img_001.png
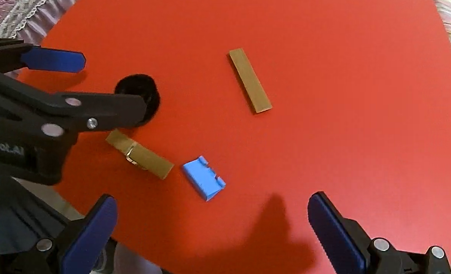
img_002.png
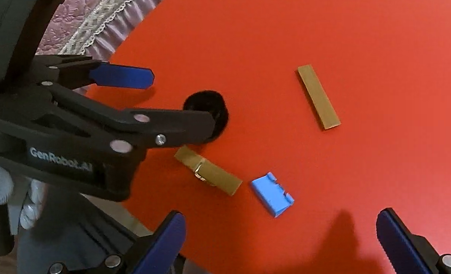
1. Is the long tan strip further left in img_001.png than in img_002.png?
Yes.
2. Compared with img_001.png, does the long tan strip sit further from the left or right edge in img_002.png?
Left.
